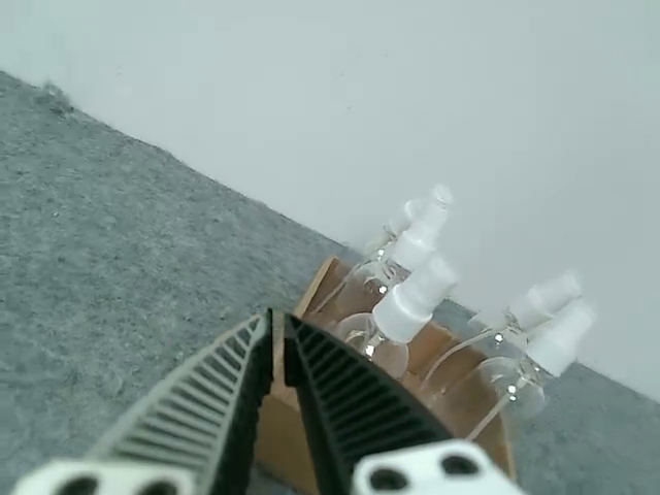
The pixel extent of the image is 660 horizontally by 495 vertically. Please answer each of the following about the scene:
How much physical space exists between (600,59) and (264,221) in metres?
0.386

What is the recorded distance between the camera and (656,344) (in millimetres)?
636

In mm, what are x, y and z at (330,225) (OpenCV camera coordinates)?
(3, -34, 592)

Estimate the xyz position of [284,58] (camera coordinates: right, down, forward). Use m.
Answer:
(-0.046, -0.203, 0.491)

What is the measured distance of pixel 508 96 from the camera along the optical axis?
1.636ft

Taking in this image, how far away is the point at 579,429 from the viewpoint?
0.498m

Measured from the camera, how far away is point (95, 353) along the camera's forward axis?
11.38 inches

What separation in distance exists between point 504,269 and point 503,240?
43 millimetres

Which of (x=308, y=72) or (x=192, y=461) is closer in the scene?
(x=192, y=461)

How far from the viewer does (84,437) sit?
0.244 meters

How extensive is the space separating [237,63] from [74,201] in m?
0.222

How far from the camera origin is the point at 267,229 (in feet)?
1.668

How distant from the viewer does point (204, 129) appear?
53.6cm

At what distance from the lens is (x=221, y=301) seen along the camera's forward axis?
388mm

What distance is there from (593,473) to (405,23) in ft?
1.571

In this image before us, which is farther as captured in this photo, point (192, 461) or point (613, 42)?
point (613, 42)

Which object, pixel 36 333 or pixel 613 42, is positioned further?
pixel 613 42
